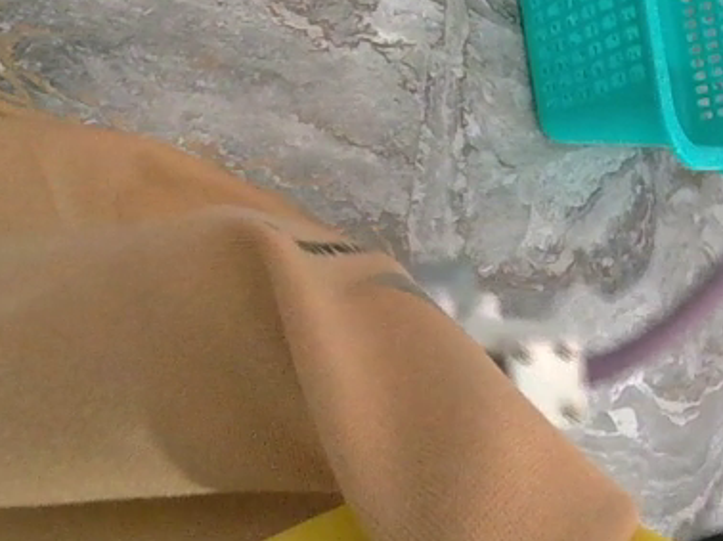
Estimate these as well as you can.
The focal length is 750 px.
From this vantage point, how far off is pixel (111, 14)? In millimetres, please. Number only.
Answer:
294
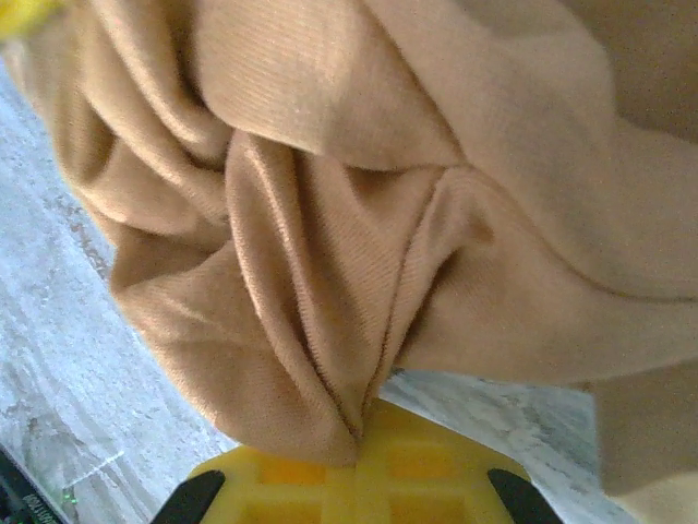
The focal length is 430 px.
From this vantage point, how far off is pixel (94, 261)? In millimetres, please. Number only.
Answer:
179
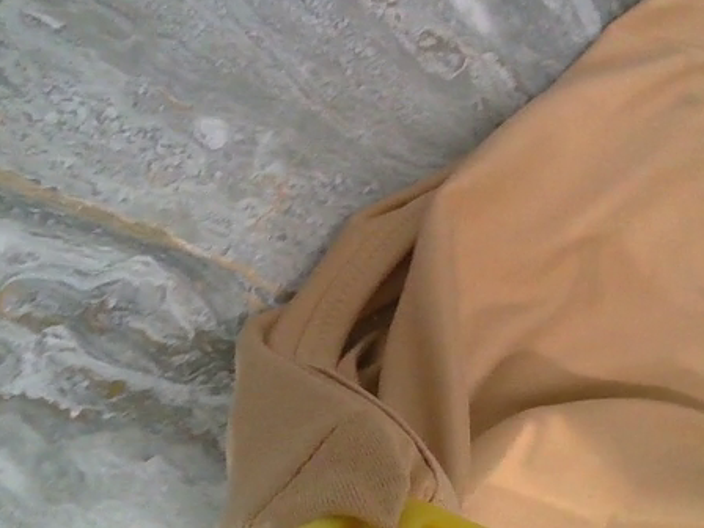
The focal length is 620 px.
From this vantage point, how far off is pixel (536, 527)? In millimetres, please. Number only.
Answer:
229
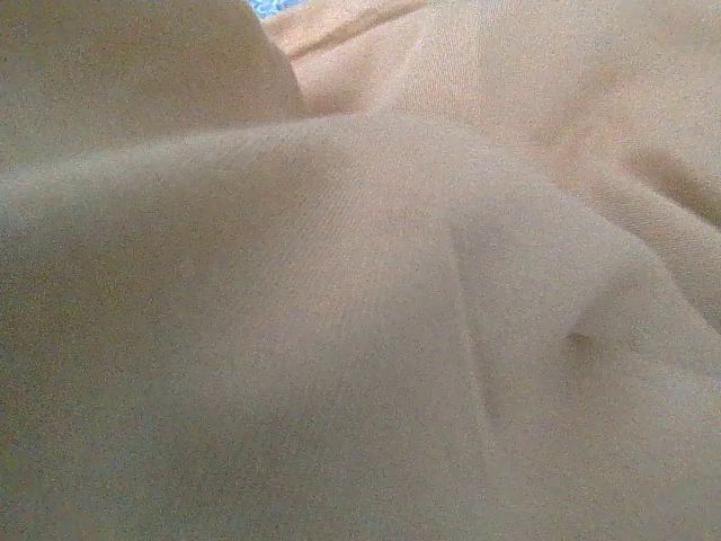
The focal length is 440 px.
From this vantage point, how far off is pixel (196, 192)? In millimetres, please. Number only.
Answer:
63
